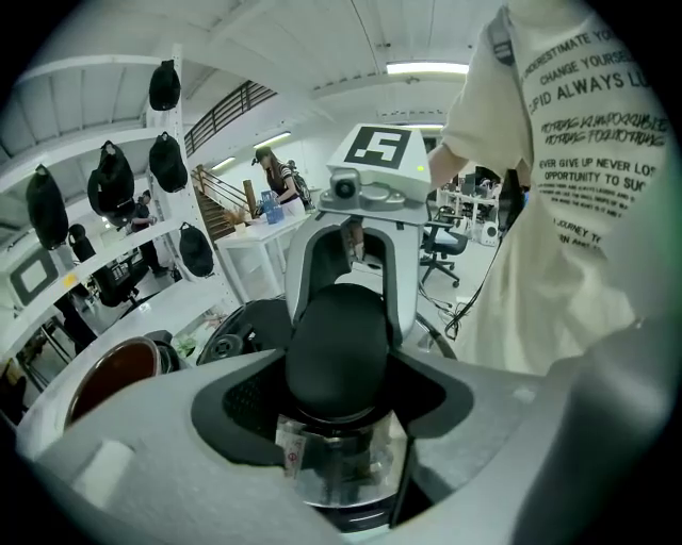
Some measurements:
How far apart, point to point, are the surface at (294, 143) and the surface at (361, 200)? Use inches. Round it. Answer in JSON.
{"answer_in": 189}
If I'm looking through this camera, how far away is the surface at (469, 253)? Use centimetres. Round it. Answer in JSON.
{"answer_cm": 202}
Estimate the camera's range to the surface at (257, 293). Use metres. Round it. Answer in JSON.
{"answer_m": 1.77}
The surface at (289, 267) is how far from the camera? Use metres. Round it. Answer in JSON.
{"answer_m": 0.12}
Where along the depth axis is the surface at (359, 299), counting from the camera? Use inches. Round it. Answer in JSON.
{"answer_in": 4}
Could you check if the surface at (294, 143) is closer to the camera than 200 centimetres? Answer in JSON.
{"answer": false}
